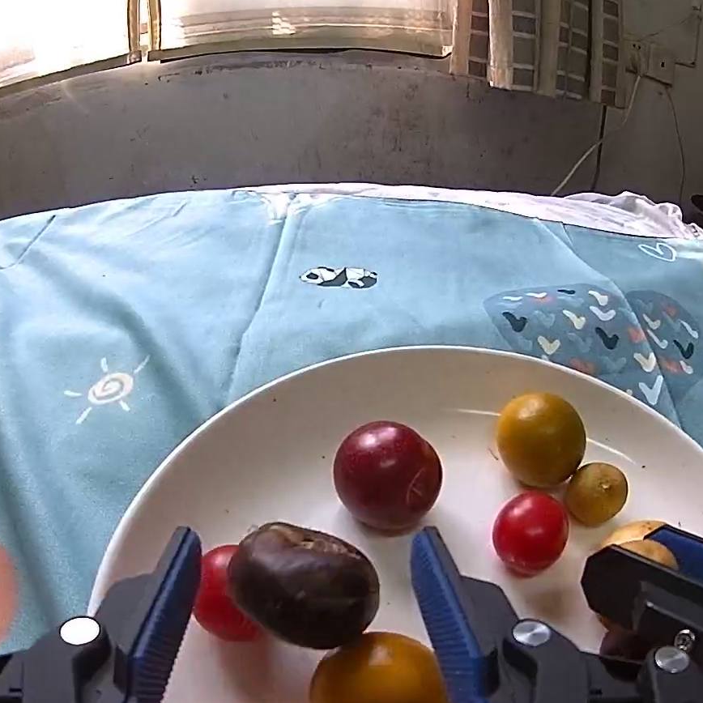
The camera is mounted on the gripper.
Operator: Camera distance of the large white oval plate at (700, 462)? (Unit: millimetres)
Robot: 169 mm
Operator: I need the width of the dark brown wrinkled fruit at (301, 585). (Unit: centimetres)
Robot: 4 cm
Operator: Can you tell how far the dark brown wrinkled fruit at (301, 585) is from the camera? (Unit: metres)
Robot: 0.11 m
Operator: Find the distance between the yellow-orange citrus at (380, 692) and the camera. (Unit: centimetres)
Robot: 11 cm
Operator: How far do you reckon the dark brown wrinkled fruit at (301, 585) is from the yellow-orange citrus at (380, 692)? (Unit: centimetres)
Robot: 4 cm
